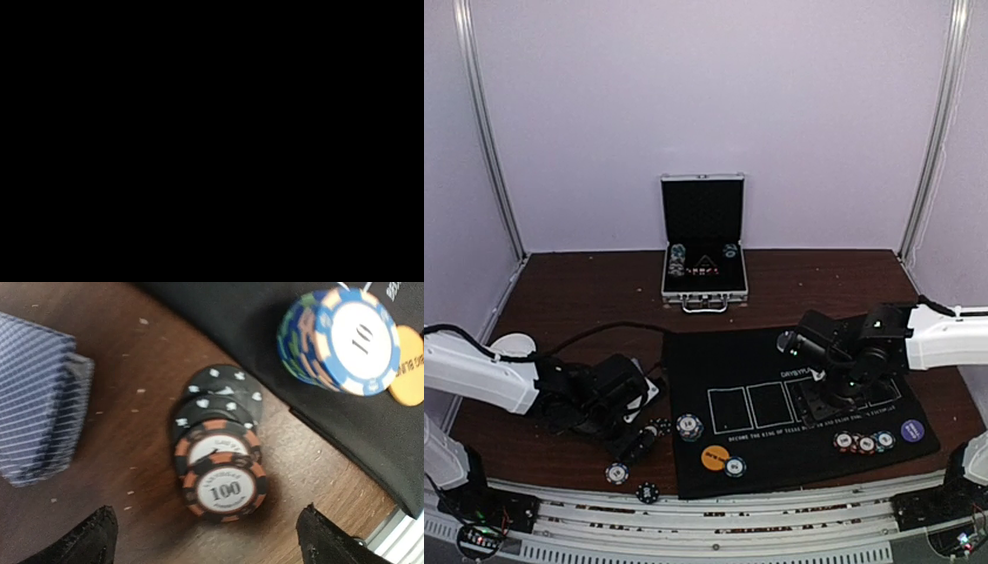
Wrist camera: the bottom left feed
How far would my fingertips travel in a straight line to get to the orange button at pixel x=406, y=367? Approx. 13.9 cm
